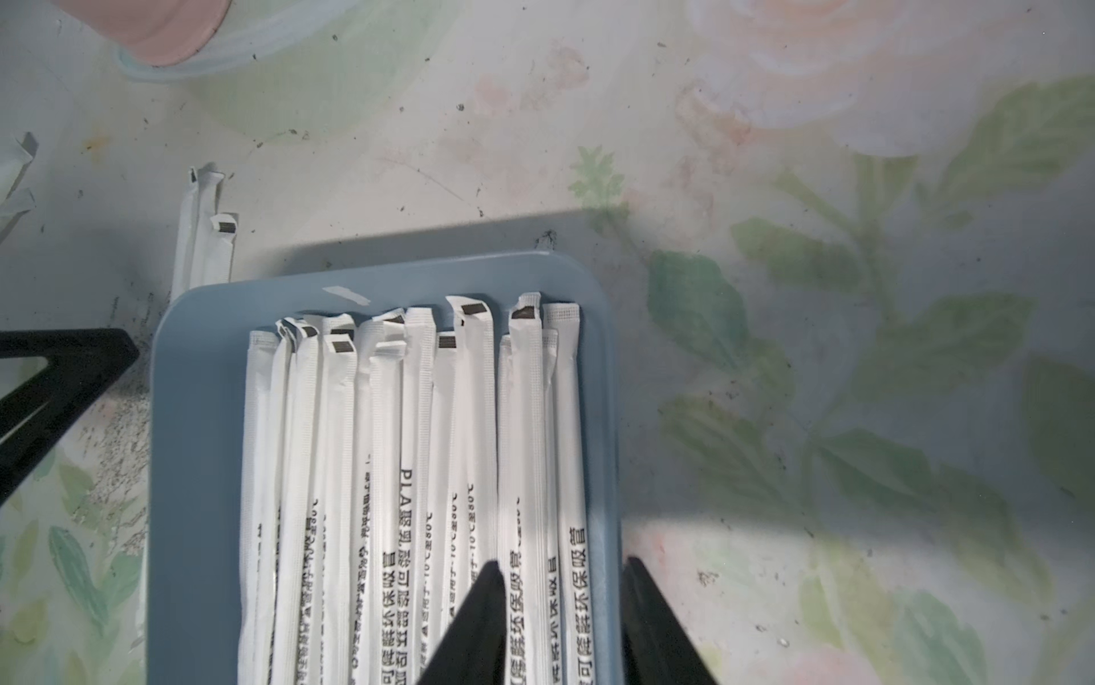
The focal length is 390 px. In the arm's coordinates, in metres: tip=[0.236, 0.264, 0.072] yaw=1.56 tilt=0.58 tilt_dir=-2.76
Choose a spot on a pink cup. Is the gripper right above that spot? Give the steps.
Pink cup: pixel (161, 29)
Going straight down, the gripper lands at: (591, 502)
Gap right in the picture ~ -0.223 m
Gap up in the picture ~ 0.216 m
Picture right, in the arm's axes = (cos(yaw), sin(yaw)) = (cos(1.56), sin(1.56)) = (0.011, 1.000)
Picture up, in the arm's axes = (-sin(yaw), cos(yaw)) = (-1.000, 0.011)
Move = gap right * picture right + gap up * picture up = -0.223 * (0.011, 1.000) + 0.216 * (-1.000, 0.011) = (-0.218, -0.221) m
Target = tip + move = (0.236, 0.264) + (-0.218, -0.221) = (0.018, 0.043) m
Length of the move = sqrt((-0.218)**2 + (-0.221)**2) = 0.310 m
Lined up (within 0.02 m)? 0.310 >= 0.02, so no
